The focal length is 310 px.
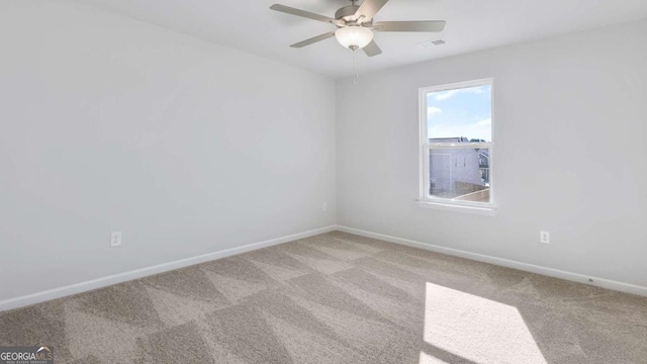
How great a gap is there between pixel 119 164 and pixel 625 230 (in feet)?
14.7

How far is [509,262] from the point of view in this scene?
11.0 ft

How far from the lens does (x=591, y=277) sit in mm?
2889

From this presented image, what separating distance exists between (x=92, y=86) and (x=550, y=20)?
3926mm

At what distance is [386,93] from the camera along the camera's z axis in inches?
168

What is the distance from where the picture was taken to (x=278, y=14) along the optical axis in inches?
105

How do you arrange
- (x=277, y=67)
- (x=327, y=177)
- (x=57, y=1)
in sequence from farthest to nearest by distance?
(x=327, y=177) → (x=277, y=67) → (x=57, y=1)

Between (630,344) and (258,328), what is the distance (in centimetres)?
235

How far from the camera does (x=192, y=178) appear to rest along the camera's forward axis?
130 inches

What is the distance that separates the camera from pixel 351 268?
330cm

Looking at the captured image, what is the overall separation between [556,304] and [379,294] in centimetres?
137

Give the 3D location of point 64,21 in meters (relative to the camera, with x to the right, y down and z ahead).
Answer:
(-2.05, -1.27, 2.49)

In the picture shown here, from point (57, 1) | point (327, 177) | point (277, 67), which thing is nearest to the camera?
point (57, 1)

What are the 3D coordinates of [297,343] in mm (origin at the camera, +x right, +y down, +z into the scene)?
(-159, 997, 1945)

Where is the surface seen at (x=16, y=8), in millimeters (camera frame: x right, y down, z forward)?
(-2240, -1266, 2297)

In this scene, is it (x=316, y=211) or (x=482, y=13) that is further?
(x=316, y=211)

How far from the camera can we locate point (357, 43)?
2359mm

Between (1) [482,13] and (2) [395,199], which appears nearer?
(1) [482,13]

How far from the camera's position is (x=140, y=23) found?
113 inches

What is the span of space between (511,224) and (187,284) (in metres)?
3.28

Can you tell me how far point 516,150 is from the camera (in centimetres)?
328

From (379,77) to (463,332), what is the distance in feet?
10.9
